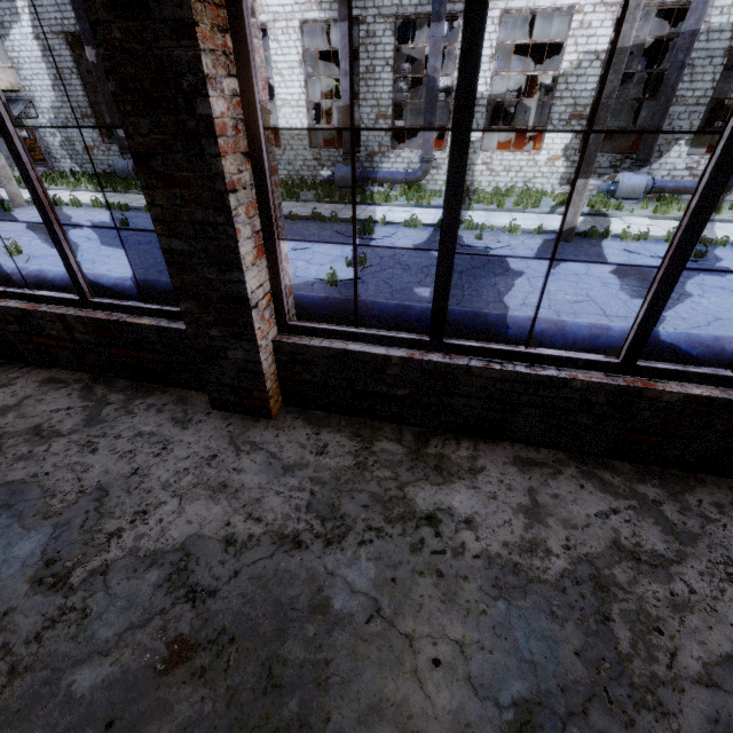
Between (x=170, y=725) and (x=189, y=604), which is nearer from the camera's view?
(x=170, y=725)

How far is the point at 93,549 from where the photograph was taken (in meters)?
2.26

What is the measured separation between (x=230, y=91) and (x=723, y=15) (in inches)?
873

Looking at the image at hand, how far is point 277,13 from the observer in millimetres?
17078

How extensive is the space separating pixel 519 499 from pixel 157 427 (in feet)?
9.63

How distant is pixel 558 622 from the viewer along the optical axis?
1.93m

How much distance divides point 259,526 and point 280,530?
0.14 metres

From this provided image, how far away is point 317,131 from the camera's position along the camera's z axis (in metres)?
22.3

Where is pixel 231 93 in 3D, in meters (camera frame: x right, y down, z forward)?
(-0.76, -1.55, 2.08)

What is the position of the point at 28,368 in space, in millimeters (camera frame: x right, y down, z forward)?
(-3564, 18, 3859)

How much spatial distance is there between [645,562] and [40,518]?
12.6 ft

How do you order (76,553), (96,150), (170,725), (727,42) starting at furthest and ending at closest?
(96,150)
(727,42)
(76,553)
(170,725)

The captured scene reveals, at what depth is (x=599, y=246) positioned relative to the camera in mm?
11289

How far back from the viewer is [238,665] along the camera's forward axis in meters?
1.78

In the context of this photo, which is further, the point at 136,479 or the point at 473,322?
the point at 473,322

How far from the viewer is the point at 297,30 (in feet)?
56.6

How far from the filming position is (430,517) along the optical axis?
2.44 m

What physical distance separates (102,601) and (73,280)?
2676 mm

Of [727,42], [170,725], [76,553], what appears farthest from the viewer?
[727,42]

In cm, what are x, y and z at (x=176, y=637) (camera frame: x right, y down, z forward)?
(-97, 139, 188)

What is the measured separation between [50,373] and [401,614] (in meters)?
4.08

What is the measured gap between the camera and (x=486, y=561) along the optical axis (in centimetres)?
220

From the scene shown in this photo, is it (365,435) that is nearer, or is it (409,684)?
(409,684)
